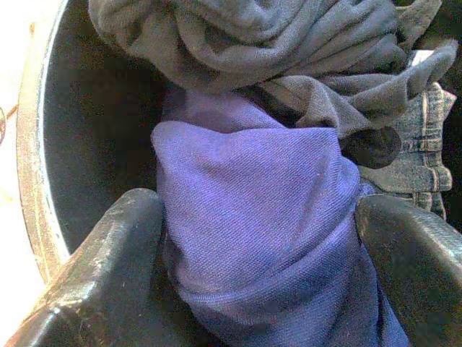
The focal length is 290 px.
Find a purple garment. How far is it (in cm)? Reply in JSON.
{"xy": [268, 263], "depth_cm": 8.5}
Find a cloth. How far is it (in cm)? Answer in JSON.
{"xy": [417, 176], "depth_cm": 25.1}
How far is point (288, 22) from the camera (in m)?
0.126
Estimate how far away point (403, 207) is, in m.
0.082
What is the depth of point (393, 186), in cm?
25.5
